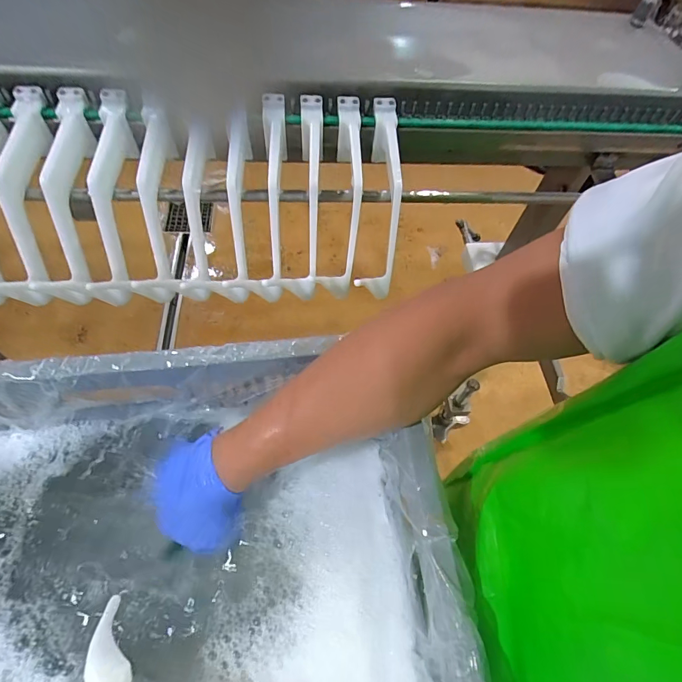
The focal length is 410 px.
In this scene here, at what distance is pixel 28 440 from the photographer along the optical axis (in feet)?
1.299

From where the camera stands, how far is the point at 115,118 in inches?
15.55

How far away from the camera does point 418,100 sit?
0.429 m

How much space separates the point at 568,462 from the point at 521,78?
53.4 cm

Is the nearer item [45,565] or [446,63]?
[45,565]

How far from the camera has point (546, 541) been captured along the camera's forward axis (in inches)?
9.88

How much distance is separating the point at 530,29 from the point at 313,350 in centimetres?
50.4

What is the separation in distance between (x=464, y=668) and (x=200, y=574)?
21.5 centimetres

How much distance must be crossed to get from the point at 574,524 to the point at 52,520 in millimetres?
425

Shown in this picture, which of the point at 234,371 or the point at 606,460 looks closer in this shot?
the point at 606,460

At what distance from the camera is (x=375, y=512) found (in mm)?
374

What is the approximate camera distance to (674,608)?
16.0 cm

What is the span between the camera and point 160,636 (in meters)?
0.330

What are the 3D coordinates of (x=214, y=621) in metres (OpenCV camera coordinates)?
(-0.103, 0.230, 0.337)

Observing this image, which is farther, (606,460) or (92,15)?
(92,15)

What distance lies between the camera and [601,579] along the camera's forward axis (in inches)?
7.89

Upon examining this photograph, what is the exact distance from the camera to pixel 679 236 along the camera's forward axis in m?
0.187

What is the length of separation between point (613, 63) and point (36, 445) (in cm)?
86.8

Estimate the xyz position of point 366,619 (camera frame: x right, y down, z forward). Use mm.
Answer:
(21, 228, 337)

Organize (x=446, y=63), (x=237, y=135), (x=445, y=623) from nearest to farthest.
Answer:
(x=445, y=623), (x=237, y=135), (x=446, y=63)

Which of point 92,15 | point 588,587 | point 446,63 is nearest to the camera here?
point 588,587

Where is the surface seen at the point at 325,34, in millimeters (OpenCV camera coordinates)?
(-17, -342, 459)

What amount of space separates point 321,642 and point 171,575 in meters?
0.136
